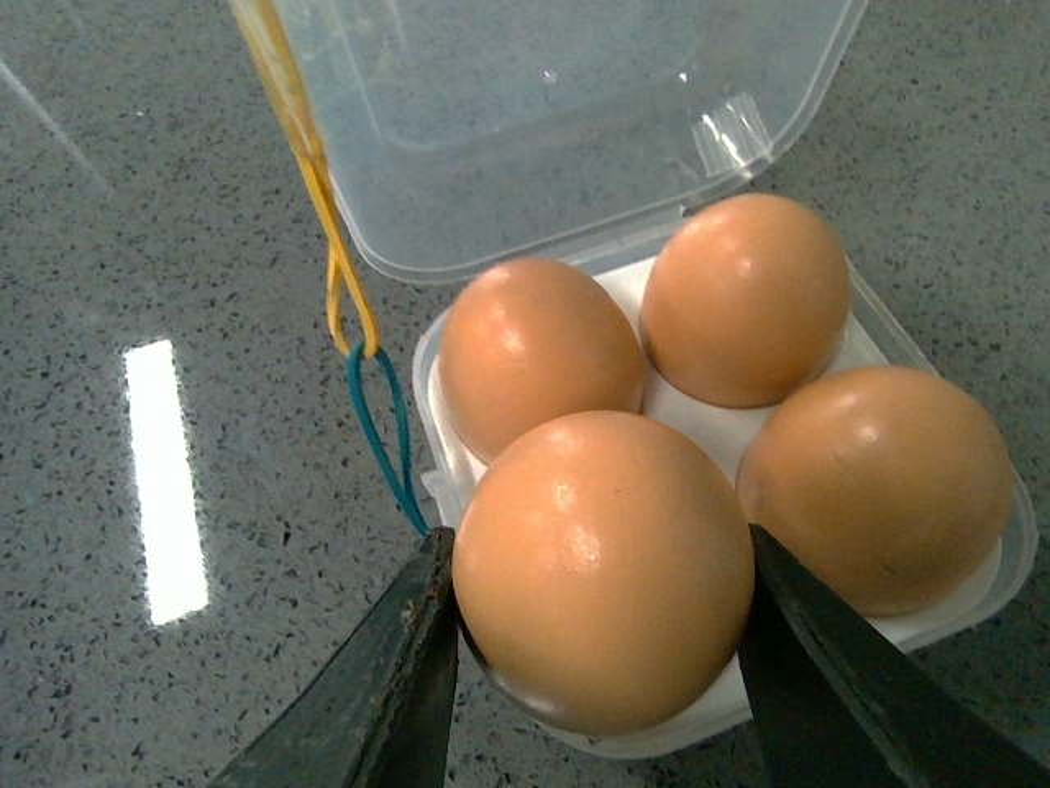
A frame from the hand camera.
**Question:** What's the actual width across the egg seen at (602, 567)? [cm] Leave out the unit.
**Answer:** 3.9

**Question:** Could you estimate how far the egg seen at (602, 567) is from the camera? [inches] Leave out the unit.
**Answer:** 3.0

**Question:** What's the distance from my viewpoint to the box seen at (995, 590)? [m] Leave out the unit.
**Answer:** 0.109

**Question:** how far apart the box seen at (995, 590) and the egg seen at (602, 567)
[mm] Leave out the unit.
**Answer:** 79

